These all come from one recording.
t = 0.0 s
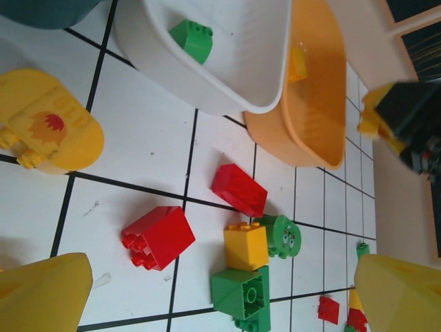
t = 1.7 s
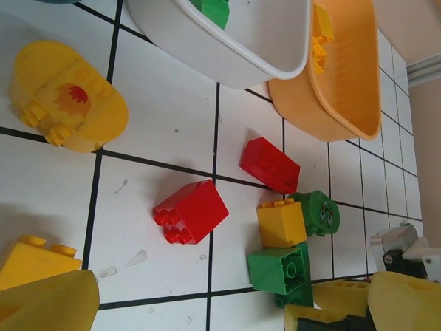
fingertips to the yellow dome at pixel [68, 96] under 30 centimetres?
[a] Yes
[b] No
[a] Yes
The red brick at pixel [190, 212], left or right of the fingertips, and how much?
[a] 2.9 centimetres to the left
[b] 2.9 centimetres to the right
[a] 2.9 centimetres to the left
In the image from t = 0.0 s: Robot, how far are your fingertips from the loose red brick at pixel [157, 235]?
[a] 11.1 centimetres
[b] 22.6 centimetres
[a] 11.1 centimetres
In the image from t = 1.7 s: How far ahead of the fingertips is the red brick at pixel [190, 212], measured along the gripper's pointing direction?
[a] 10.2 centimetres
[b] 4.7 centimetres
[a] 10.2 centimetres
